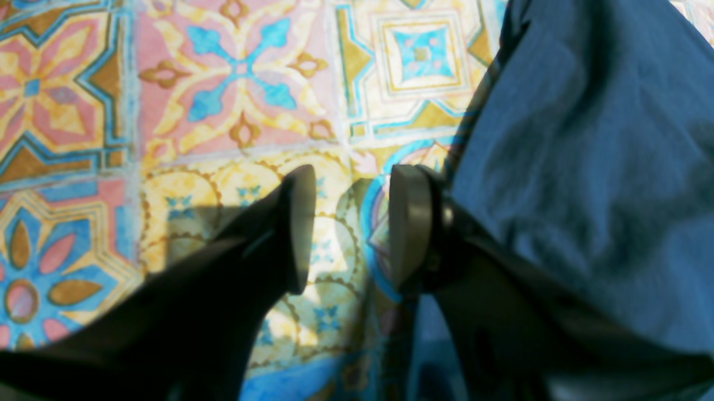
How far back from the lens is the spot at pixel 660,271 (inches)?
The spot at pixel 660,271 sits about 5.7 inches away.
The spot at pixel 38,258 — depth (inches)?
Approximately 4.6 inches.
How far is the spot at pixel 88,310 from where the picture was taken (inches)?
I'd say 4.6 inches.
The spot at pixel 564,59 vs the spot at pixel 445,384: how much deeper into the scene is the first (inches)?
Approximately 1.6 inches.
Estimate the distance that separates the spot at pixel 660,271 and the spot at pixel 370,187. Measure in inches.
Estimated: 5.8 inches.
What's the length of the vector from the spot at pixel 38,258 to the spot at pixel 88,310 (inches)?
Looks like 1.2 inches.
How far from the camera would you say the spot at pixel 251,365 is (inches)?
4.8 inches, roughly.
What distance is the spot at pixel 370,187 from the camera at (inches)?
Approximately 5.5 inches.
